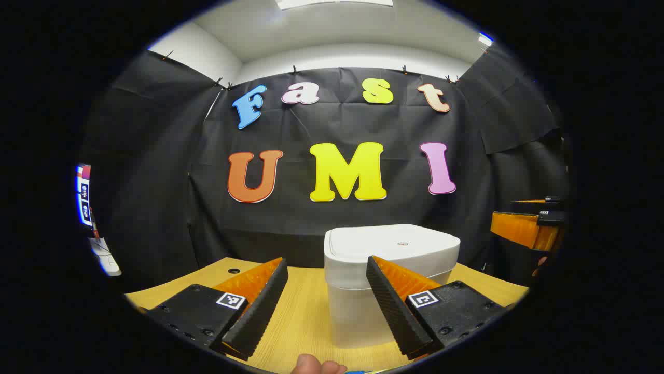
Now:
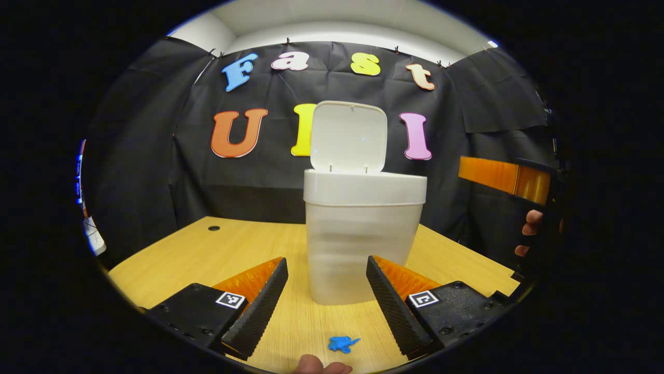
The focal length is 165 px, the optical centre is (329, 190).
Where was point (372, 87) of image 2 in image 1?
[388, 117]
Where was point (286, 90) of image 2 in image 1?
[300, 128]
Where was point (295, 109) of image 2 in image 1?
[311, 150]
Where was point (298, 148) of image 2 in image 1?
[317, 193]
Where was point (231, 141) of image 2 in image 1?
[248, 185]
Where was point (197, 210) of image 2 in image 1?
[218, 253]
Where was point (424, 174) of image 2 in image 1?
[448, 208]
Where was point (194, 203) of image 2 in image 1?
[214, 246]
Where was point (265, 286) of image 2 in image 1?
on the gripper
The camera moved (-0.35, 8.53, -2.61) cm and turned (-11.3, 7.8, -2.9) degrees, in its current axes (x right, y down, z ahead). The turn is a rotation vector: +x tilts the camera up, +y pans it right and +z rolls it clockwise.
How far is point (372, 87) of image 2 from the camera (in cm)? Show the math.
Same point in image 1: (388, 117)
Lens distortion: too large to triangulate
Depth: about 78.0 cm
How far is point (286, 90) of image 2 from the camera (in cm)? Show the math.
Same point in image 1: (300, 128)
Lens distortion: too large to triangulate
Depth: about 72.0 cm
